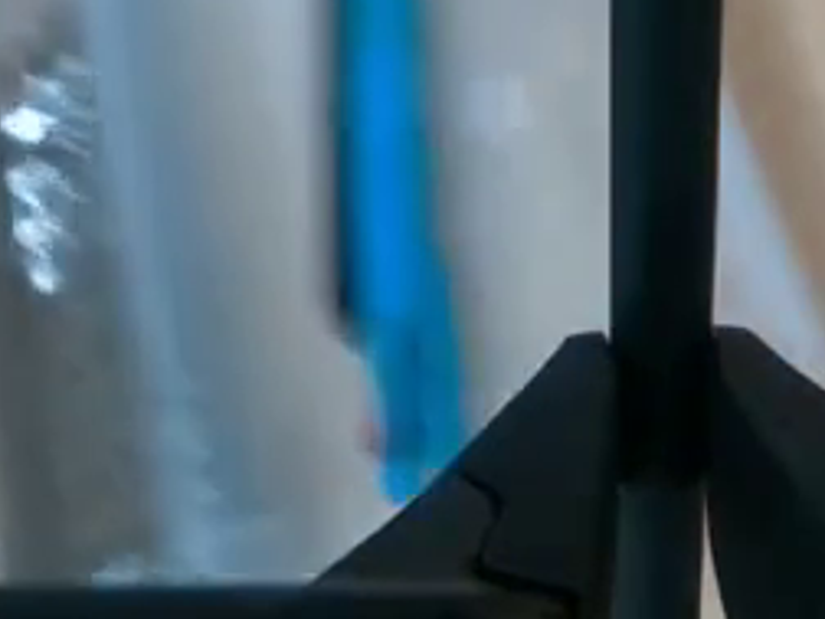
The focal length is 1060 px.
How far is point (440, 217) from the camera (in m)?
0.224
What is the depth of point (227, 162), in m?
0.256
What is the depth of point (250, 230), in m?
0.247
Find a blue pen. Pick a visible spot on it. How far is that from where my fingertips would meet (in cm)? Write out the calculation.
Where the fingertips would meet: at (669, 390), depth ≈ 11.0 cm
Blue pen: at (391, 263), depth ≈ 21.2 cm
Ahead = object depth − fingertip depth = 21.2 − 11.0 = 10.2 cm
Right of the fingertips ≈ -4.6 cm
Down from the fingertips ≈ -0.7 cm
Straight-line distance = √(ahead² + right² + down²) = √(10.2² + (-4.6)² + (-0.7)²) = 11.2 cm
